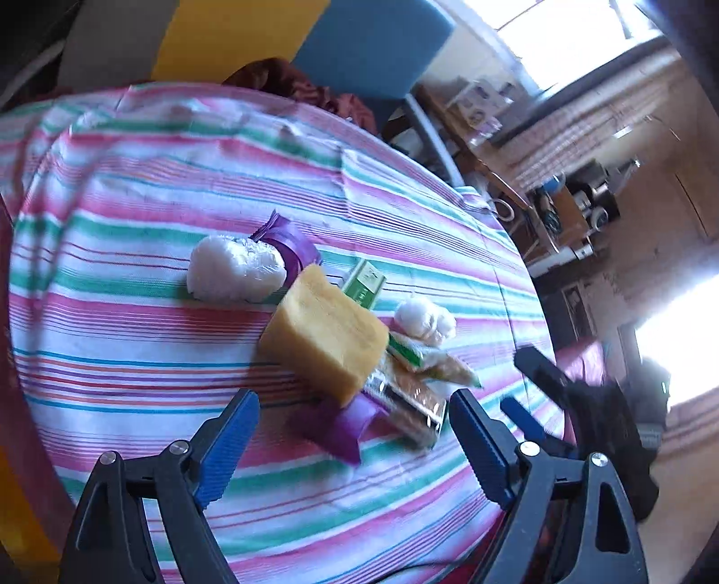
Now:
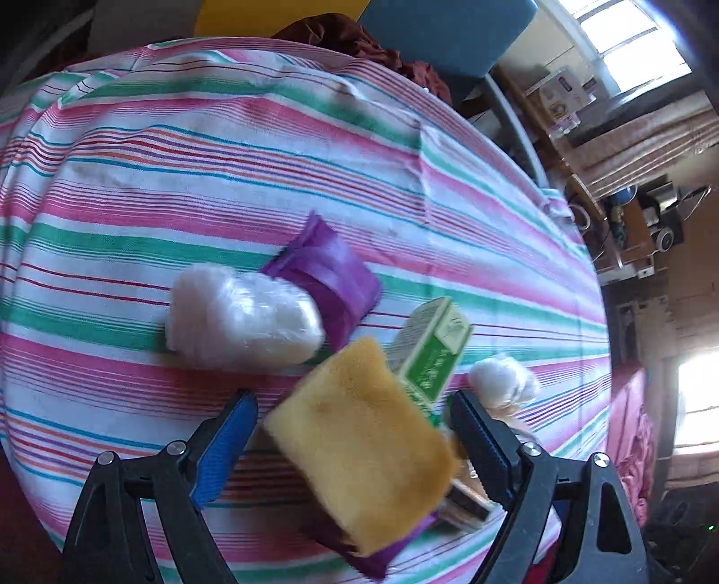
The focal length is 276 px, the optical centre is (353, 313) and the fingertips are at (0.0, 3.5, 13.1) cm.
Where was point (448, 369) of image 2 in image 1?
[370, 300]
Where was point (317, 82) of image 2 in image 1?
[267, 126]
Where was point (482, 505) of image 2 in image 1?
[431, 417]
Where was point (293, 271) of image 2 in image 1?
[266, 239]
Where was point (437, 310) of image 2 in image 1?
[357, 266]
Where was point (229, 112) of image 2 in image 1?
[210, 148]
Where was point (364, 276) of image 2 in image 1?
[309, 245]
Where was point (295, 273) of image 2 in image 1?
[267, 240]
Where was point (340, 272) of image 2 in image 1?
[294, 240]
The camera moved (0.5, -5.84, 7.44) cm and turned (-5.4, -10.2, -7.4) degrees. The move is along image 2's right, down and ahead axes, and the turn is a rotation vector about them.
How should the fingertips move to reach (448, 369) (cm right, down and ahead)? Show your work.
In image 1: (370, 300)
Lens distortion: small
Without the rotation = (370, 300) rotated by (5.4, 10.2, 7.4) degrees = (424, 279)
Parallax in y = 279 - 369 = -90 px
Pixels from centre = 279 - 313 = -34 px
Depth = (focal length · move down - pixels from centre · move ahead) / parallax = (276 · (-5.84) - (-34) · 7.44) / (-90) = (-1611.84 - (-252.96)) / (-90) = -1358.88 / (-90) = 15.1 cm
Right of the camera ≈ 5.5 cm
Down from the camera ≈ 3.2 cm
From the fingertips = (right, down, depth) - fingertips = (5.5, 3.2, 15.1) - (0.0, 3.5, 13.1) = (5.5, -0.3, 2.0) cm
Between the fingers? no
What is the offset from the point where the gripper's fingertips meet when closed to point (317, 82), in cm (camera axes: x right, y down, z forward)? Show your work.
In image 1: (267, 126)
Lens distortion: too large to triangulate
Depth ≈ 15.3 cm
Right of the camera ≈ -2.7 cm
Down from the camera ≈ -17.4 cm
From the fingertips = (right, down, depth) - fingertips = (-2.7, -17.4, 15.3) - (0.0, 3.5, 13.1) = (-2.7, -20.9, 2.2) cm
Between the fingers? no
